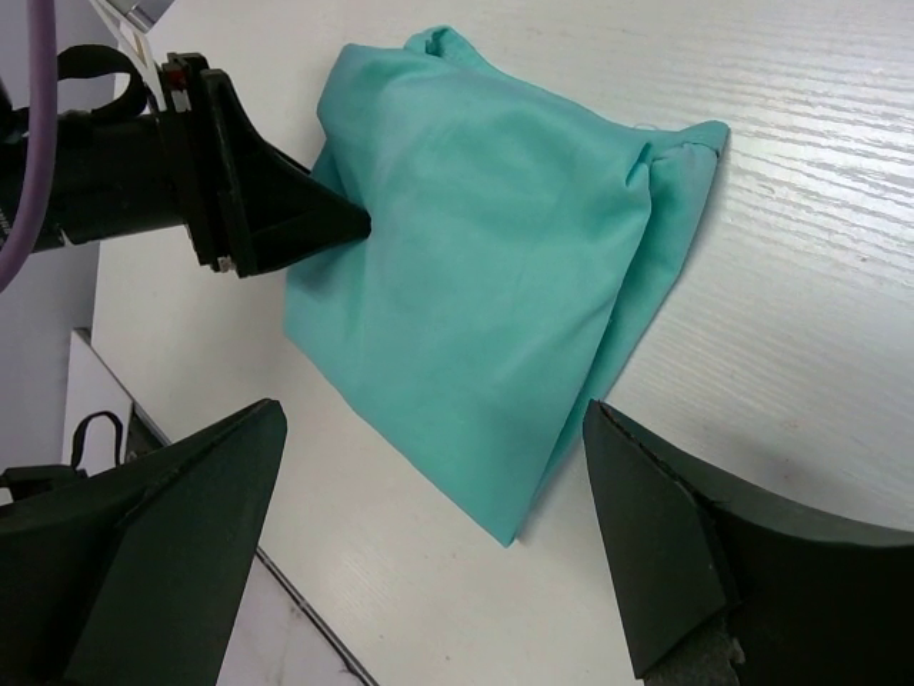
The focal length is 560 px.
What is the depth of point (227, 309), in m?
0.483
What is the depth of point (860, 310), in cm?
20.4
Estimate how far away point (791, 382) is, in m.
0.220
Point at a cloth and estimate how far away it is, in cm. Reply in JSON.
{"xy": [534, 222], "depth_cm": 25.0}
